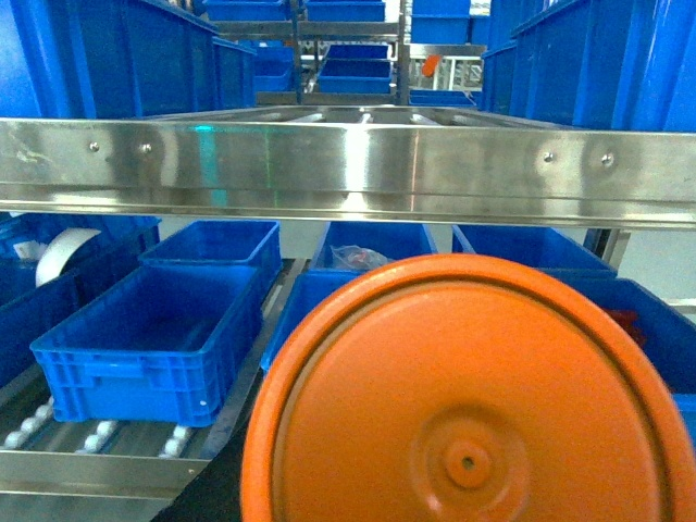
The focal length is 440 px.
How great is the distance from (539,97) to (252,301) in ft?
2.488

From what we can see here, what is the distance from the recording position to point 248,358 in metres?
1.007

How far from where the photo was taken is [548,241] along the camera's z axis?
1.475 metres

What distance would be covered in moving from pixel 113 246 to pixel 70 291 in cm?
21.7

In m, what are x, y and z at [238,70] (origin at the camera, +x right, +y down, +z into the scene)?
(-0.307, -0.528, 1.136)

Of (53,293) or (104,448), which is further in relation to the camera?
(53,293)

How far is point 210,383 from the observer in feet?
2.617

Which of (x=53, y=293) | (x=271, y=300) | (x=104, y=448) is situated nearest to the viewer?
(x=104, y=448)

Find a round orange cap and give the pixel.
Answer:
[473, 396]

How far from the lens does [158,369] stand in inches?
29.84

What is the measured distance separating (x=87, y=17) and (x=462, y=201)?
0.454 metres

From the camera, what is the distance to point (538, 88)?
709mm

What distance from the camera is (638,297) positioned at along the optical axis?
1.055m

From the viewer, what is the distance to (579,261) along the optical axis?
4.139 feet

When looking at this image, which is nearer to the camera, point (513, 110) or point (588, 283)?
point (513, 110)

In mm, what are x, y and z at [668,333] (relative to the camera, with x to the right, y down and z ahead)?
(687, 136, 954)

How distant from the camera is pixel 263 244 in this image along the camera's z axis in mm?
1315

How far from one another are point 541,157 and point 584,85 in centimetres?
17.7
